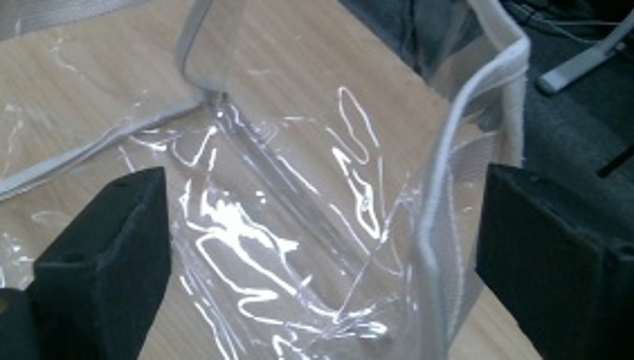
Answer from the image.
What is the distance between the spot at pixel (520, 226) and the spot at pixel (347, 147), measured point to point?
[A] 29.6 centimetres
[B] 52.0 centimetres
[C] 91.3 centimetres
[A] 29.6 centimetres
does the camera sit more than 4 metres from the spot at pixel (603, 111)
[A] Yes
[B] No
[B] No
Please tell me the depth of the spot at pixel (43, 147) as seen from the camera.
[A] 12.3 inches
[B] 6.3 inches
[A] 12.3 inches
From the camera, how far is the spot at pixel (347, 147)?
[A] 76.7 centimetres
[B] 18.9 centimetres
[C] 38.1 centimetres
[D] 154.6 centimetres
[C] 38.1 centimetres
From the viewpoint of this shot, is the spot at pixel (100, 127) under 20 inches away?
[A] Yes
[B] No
[A] Yes
